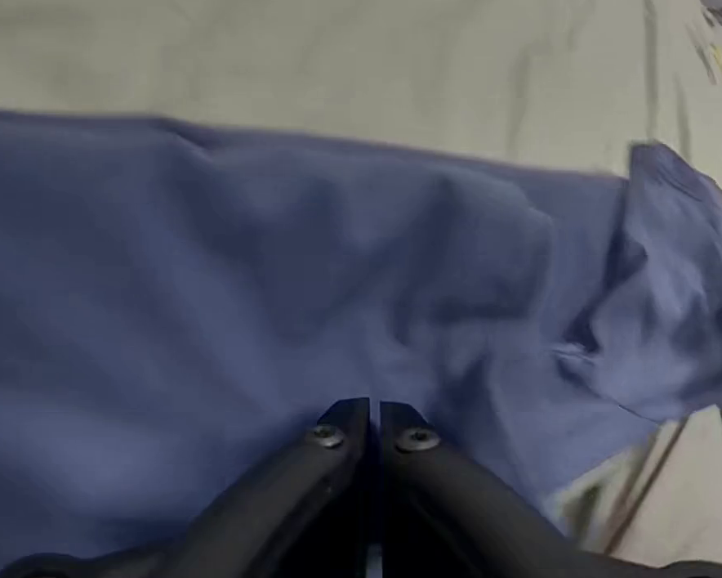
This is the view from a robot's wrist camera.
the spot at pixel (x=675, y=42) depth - 40.0 cm
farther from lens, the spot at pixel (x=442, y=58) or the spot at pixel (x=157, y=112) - The spot at pixel (x=442, y=58)
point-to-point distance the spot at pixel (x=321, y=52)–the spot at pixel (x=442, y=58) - 6.1 cm
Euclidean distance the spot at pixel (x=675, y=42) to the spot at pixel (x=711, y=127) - 11.1 cm
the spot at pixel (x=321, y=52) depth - 14.7 cm
